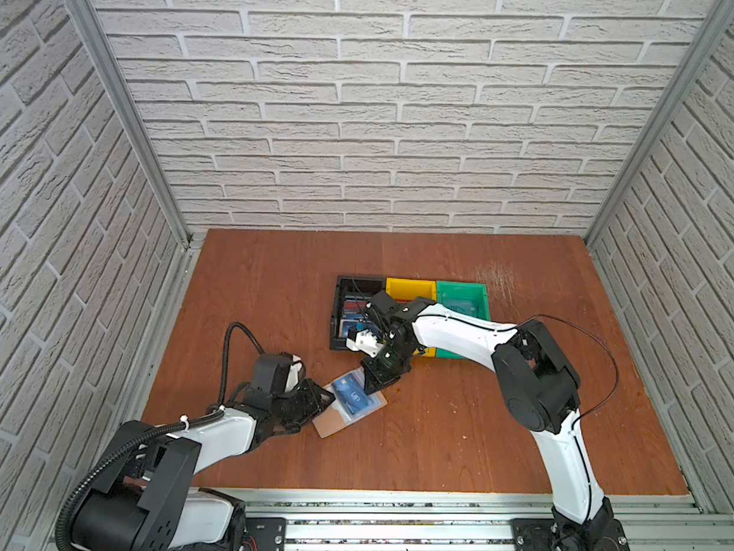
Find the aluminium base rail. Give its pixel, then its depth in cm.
(323, 537), 77.0 cm
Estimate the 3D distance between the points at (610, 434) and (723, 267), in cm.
39.6
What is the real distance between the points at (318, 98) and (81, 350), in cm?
71.6
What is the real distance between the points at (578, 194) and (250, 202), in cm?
91.3
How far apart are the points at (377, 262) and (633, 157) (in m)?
0.70
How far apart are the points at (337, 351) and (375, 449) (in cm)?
23.7
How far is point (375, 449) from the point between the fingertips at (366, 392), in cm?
12.0
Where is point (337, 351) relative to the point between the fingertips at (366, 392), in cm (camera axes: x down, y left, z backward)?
-7.8, 6.8, -6.5
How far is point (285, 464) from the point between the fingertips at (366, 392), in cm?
21.7
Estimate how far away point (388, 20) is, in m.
0.84
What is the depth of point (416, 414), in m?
0.91
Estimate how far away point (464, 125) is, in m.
1.02
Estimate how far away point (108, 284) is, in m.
0.91
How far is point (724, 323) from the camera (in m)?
0.81
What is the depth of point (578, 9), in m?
0.83
